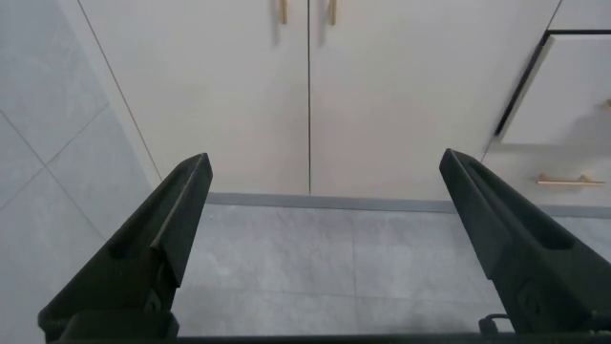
Operator: Determine whether the point at (x=242, y=23) is positioned farther from the camera than the floor at (x=285, y=263).
A) Yes B) No
Robot: B) No
Operator: Determine whether the point at (x=260, y=187) is positioned farther from the camera than the point at (x=168, y=32).
A) Yes B) No
Robot: A) Yes
Operator: Determine whether the point at (x=463, y=86) is positioned farther from the camera than the point at (x=286, y=220).
A) No B) Yes
Robot: A) No
